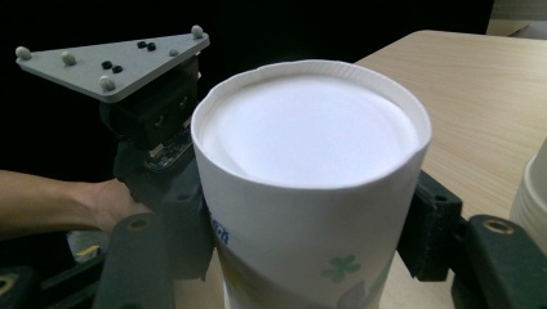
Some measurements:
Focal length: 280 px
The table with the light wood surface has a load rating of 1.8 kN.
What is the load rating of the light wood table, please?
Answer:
The table's load rating is 1.8 kN.
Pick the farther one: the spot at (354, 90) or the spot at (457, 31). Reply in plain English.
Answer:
The spot at (457, 31) is the more distant one.
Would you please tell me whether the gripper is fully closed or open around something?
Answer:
Open around a cup
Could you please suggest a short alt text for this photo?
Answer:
Gripper around a white paper cup
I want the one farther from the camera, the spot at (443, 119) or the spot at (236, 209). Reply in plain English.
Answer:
It's the spot at (443, 119).
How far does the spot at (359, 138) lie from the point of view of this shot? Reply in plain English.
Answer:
6.6cm from the camera.
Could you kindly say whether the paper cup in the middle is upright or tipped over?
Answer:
The paper cup is upright.
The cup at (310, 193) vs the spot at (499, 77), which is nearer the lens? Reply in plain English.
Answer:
Pretty sure it's the cup at (310, 193).
